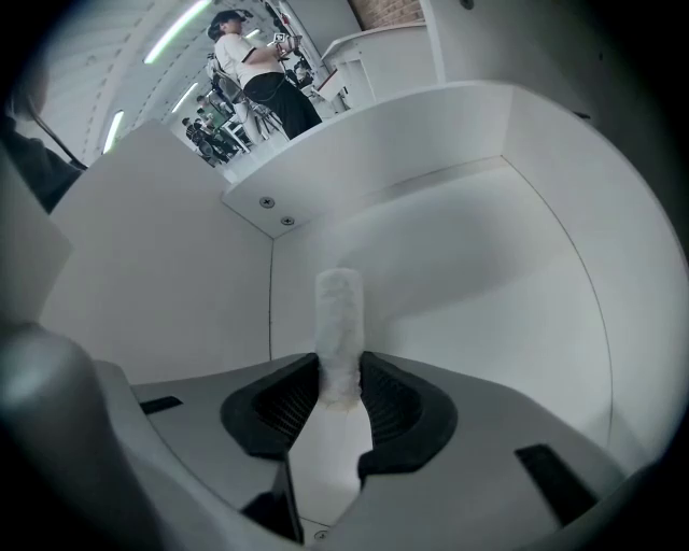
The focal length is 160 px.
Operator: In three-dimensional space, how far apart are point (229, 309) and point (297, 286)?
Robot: roughly 2.5 inches
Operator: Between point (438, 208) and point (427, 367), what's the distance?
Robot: roughly 4.7 inches
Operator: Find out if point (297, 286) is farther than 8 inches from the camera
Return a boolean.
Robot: false
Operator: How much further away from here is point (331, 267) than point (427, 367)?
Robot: roughly 2.7 inches
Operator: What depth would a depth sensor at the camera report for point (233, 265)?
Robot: roughly 5.1 inches
